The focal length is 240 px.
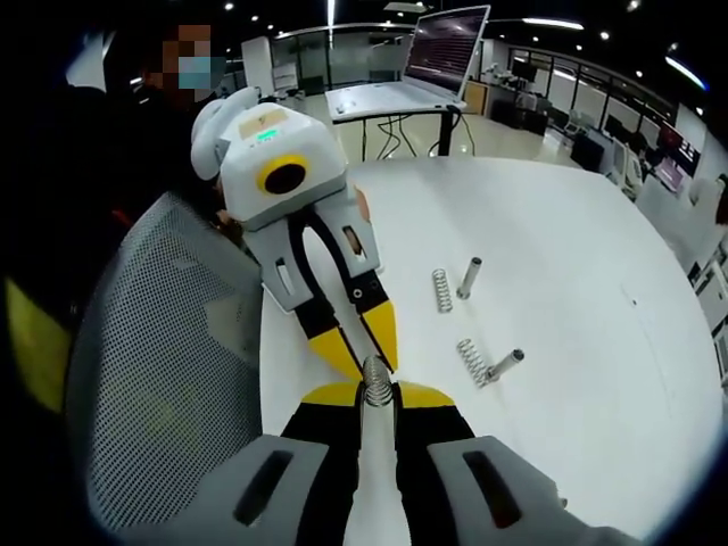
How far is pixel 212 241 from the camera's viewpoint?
231mm

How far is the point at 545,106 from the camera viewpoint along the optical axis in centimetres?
301.1

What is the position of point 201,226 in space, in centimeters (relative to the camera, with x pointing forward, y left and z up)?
(21.7, 19.4, 5.7)

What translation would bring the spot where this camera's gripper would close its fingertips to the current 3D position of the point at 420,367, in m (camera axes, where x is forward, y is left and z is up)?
(0.091, -0.040, -0.025)

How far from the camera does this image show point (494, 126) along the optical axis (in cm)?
328.0

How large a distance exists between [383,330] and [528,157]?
3.527 metres

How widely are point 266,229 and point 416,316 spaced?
0.578ft

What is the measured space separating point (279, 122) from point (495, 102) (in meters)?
5.123

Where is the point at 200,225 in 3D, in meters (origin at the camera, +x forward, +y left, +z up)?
(0.215, 0.195, 0.059)

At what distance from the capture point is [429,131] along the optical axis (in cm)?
270.2

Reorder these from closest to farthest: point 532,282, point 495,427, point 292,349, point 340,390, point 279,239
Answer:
point 340,390, point 279,239, point 495,427, point 292,349, point 532,282

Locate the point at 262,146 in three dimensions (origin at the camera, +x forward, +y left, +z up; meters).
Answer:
(0.089, 0.051, 0.060)

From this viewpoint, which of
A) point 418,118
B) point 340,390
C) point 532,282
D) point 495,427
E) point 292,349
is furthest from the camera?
point 418,118

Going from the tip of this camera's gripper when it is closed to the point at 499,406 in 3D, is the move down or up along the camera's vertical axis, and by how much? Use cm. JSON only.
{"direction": "down", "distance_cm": 6.2}

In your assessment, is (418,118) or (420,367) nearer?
(420,367)

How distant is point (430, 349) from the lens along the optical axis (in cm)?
22.8

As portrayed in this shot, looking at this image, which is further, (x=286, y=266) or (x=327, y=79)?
(x=327, y=79)

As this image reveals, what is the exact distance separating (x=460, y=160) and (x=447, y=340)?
449 millimetres

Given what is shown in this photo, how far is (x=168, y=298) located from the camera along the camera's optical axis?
0.164 meters

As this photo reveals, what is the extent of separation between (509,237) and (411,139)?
2636mm

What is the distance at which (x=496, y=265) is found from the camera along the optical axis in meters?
0.293

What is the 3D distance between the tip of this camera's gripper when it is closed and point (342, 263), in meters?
0.080

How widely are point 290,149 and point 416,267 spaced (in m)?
0.225

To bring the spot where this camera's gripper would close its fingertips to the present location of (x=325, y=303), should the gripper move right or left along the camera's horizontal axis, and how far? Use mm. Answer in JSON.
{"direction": "left", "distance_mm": 34}

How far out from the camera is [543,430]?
159 mm

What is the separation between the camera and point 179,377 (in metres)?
0.147

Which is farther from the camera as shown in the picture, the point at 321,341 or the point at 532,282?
the point at 532,282
